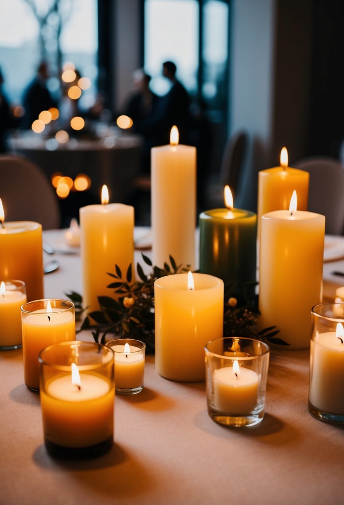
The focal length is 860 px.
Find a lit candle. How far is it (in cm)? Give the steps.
Position in the image: (291, 271)
Opposite edges: (289, 347), (295, 194)
Size in the image = √((295 − 289)² + (347 − 194)²) = 153 px
True size ≈ 17.8 cm
Depth = focal length × true size ÷ size in the image = 860 × 17.8 ÷ 153 = 100.1 cm
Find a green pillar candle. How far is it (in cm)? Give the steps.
Position in the image: (229, 247)
Opposite edges: (222, 208), (237, 294)
Size in the image = √((237 − 222)² + (294 − 208)²) = 87 px
True size ≈ 10.7 cm
Depth = focal length × true size ÷ size in the image = 860 × 10.7 ÷ 87 = 105.8 cm
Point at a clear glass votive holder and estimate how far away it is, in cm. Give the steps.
Position in the image: (77, 399)
Opposite edges: (75, 340), (79, 458)
Size in the image = √((79 − 75)² + (458 − 340)²) = 118 px
True size ≈ 11.1 cm
Depth = focal length × true size ÷ size in the image = 860 × 11.1 ÷ 118 = 80.9 cm
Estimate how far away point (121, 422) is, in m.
0.866
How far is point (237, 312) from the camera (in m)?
1.003
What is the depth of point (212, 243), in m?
1.058
